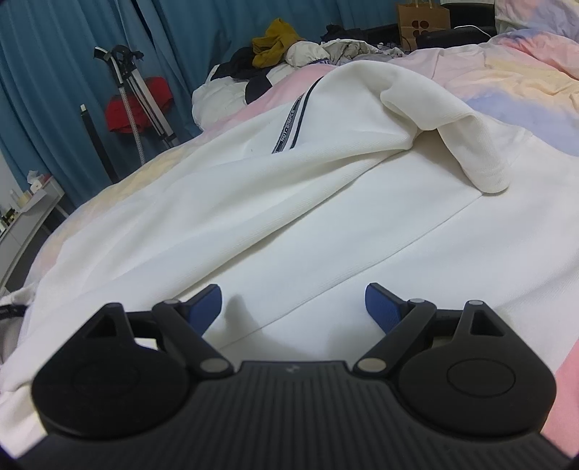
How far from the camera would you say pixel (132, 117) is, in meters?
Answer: 1.091 m
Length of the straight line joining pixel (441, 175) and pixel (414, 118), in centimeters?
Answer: 5.7 cm
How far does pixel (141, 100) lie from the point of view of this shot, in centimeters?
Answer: 108.6 cm
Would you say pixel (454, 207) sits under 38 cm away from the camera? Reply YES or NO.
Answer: YES
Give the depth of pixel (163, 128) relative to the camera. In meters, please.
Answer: 1.179 m
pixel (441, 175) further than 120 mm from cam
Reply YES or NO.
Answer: YES
